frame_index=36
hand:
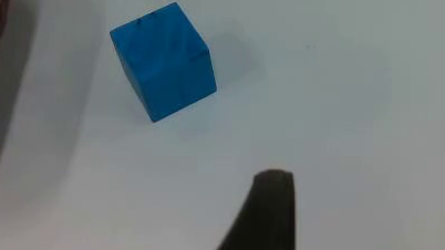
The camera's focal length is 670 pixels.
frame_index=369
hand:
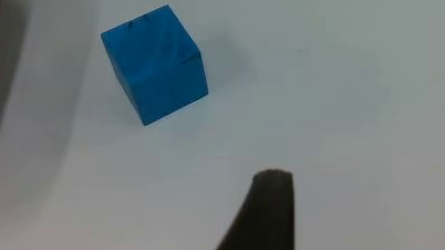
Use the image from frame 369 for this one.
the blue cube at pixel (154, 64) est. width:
5.3 cm.
